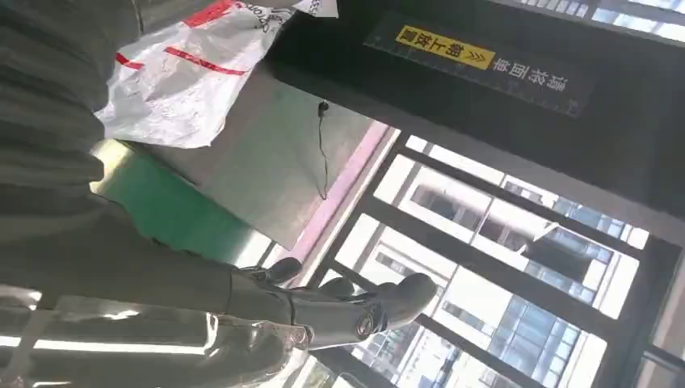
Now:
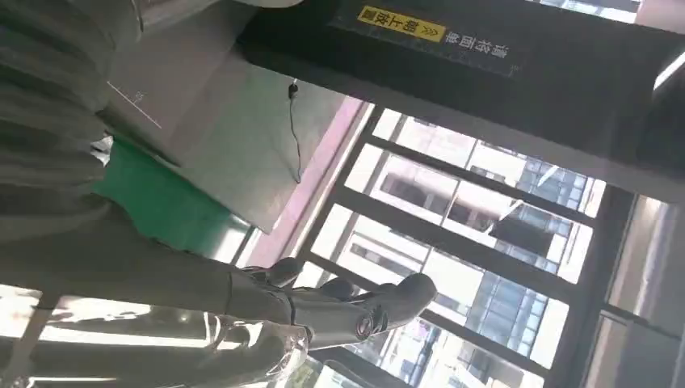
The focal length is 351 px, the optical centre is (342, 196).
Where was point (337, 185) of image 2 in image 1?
[366, 195]
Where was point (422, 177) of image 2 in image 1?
[453, 190]
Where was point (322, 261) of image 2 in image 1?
[345, 270]
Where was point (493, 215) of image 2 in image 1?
[526, 235]
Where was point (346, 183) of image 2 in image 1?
[375, 193]
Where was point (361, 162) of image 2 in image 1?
[392, 173]
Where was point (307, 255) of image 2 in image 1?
[330, 263]
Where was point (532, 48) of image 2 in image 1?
[596, 82]
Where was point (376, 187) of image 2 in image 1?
[406, 199]
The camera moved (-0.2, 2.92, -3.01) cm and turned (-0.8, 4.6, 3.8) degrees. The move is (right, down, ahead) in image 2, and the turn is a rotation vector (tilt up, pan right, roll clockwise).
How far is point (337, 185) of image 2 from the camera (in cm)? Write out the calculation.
Match in image 1: (366, 195)
Lens distortion: small
Corrected for the turn = (366, 195) rotated by (0.8, -4.6, -3.8) degrees = (338, 189)
Parallax in y = 189 - 185 = 4 px, too small to triangulate
Depth by eye ~ 327.0 cm
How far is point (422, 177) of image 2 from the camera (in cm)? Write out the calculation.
Match in image 1: (453, 190)
Lens distortion: small
Corrected for the turn = (453, 190) rotated by (0.8, -4.6, -3.8) degrees = (422, 179)
Parallax in y = 179 - 177 = 2 px, too small to triangulate
Depth by eye ~ 321.8 cm
